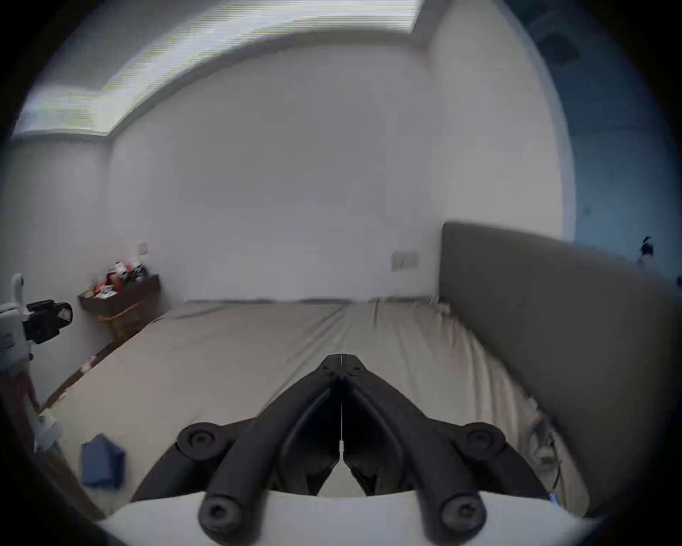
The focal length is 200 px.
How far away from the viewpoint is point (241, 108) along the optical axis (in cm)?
95.5

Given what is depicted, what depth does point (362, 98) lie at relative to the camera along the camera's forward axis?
3.116ft

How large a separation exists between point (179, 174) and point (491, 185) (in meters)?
2.209

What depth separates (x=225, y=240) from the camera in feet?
4.009

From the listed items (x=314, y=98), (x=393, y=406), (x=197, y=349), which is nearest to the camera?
(x=393, y=406)

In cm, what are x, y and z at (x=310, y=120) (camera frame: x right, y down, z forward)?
(-18.5, -94.1, 100.2)

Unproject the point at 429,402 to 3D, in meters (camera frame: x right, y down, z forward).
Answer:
(0.279, 0.405, 0.512)

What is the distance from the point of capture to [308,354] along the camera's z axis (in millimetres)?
792

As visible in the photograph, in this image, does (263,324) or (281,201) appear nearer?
(263,324)

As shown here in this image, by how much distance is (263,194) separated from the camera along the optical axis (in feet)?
3.737

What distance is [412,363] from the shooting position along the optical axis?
27.63 inches

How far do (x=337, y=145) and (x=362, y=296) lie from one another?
0.968 metres

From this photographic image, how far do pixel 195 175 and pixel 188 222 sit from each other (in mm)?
352

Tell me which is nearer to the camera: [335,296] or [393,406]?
[393,406]

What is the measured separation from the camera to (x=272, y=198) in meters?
1.146

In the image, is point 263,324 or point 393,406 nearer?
point 393,406

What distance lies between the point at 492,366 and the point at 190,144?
218.3cm

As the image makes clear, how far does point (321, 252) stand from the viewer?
1.240 meters

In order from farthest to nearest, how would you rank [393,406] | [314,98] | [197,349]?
[314,98] → [197,349] → [393,406]

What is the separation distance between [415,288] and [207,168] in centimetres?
166.3

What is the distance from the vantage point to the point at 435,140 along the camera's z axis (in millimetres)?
1013

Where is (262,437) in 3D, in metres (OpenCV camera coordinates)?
(-0.024, 0.051, 0.046)

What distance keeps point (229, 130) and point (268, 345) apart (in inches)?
53.72
